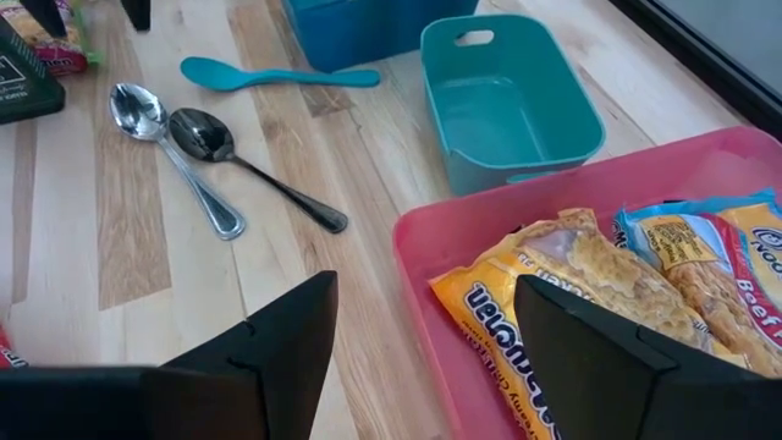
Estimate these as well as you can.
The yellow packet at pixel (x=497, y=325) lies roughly 0.13 m from the fingertips.
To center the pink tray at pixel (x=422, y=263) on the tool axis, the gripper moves 0.01 m right and 0.06 m down.
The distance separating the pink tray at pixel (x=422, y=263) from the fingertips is 0.15 m.
